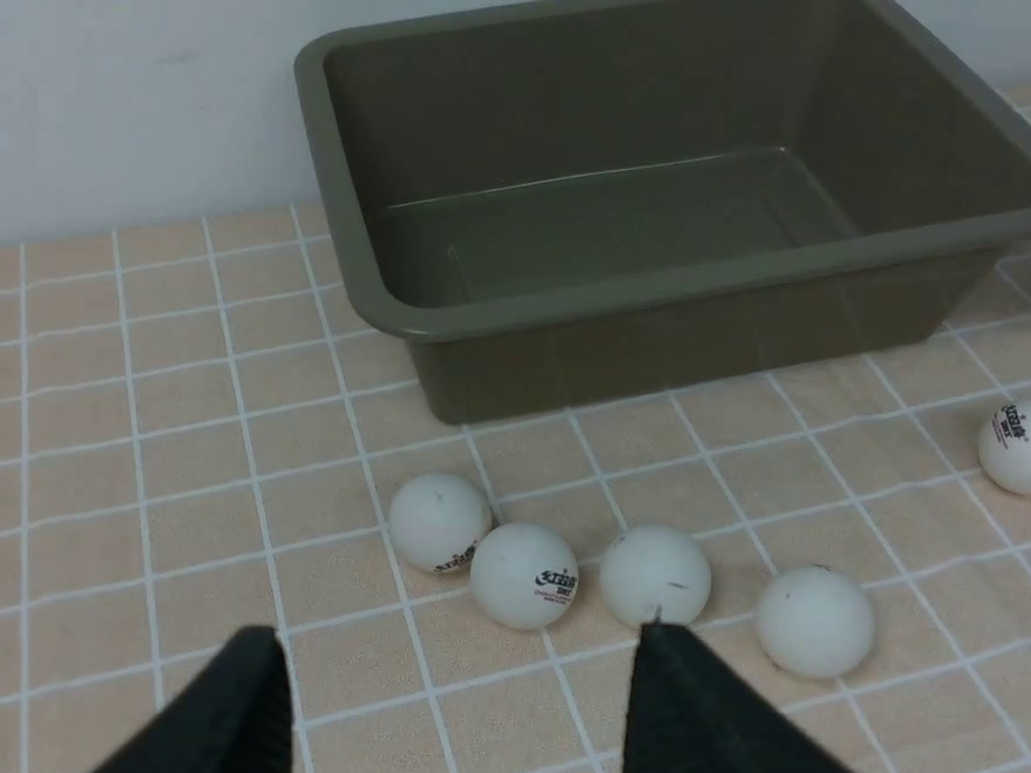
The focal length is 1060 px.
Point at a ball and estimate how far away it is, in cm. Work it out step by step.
Position in the image: (522, 578)
Endpoints: (470, 577), (577, 577)
Apparent size = 577 - 470 = 107 px
Physical size ≈ 3.9 cm
Depth = focal length × physical size / apparent size = 1060 × 3.9 / 107 = 38.6 cm
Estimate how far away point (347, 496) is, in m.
0.448
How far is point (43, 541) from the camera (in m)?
0.435
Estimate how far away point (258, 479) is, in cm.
45.5
